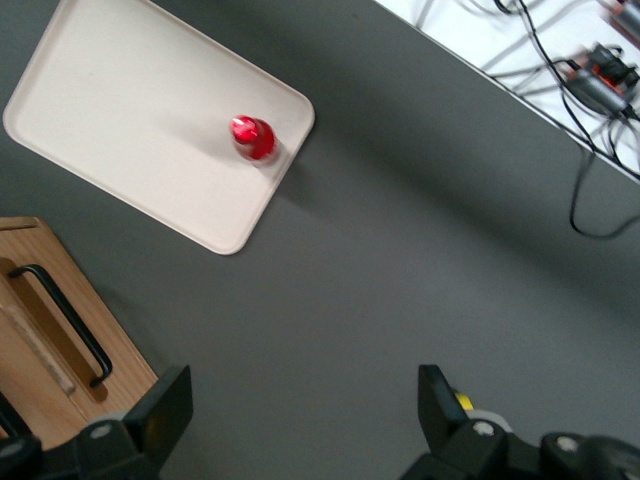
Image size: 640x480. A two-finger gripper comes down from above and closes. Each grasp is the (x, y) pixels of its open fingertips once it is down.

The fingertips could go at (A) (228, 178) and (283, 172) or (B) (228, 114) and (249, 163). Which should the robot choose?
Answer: B

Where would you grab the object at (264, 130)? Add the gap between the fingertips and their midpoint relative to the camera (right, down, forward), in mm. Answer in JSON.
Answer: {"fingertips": [[233, 151], [271, 123]], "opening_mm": 53, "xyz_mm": [-81, -115, 432]}

